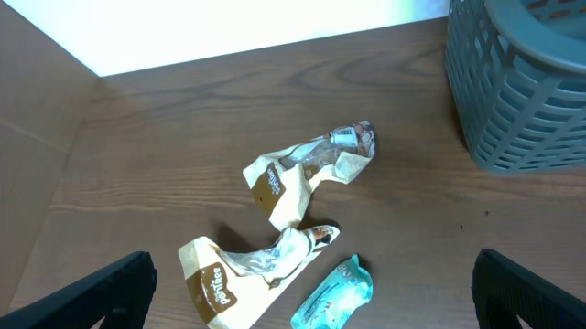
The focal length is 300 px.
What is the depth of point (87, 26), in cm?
61.3
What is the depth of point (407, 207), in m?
0.42
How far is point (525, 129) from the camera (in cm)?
27.4
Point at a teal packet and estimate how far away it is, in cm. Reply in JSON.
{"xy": [342, 292], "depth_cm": 35.6}
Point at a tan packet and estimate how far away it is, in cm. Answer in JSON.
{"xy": [287, 172], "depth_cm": 43.2}
